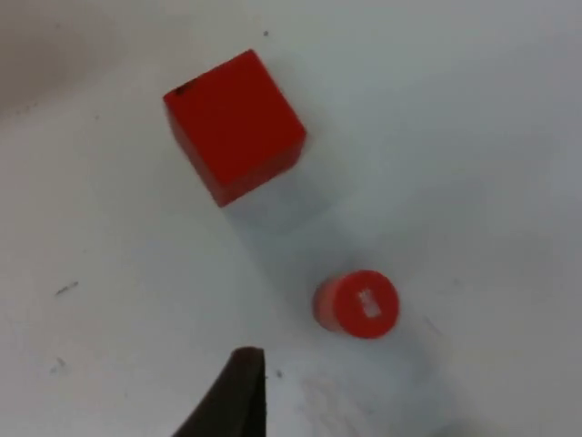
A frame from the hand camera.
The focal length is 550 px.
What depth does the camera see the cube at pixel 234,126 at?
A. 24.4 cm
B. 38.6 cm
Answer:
A.
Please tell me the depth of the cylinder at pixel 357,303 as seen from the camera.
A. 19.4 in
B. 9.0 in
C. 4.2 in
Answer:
B.
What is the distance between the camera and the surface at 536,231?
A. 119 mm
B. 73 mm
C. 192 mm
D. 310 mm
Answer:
D.
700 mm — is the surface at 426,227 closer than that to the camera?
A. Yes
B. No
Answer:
A.
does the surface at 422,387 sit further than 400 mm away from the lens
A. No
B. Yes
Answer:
A.
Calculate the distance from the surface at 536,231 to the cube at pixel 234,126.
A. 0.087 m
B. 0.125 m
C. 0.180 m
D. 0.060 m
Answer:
C.
